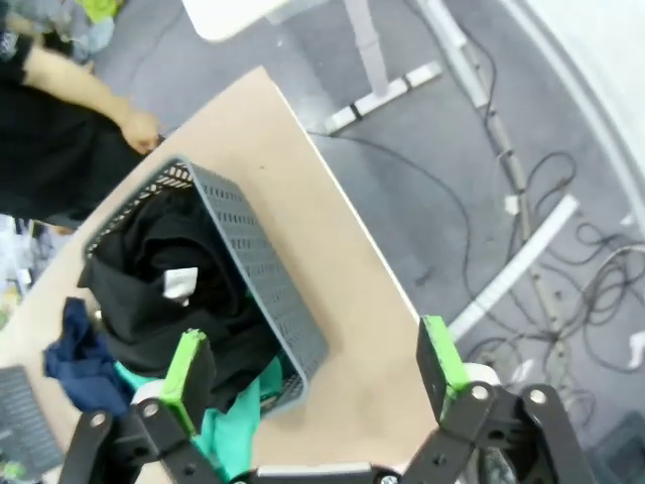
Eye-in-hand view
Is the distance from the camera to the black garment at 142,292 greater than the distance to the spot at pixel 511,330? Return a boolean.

false

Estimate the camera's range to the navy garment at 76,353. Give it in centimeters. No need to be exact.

approximately 52 centimeters

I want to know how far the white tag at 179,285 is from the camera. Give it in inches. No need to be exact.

approximately 14 inches

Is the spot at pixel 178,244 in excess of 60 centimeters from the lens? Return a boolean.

false

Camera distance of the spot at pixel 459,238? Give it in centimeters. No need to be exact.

approximately 124 centimeters

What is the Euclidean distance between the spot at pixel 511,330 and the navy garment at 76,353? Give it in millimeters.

approximately 1303 millimeters

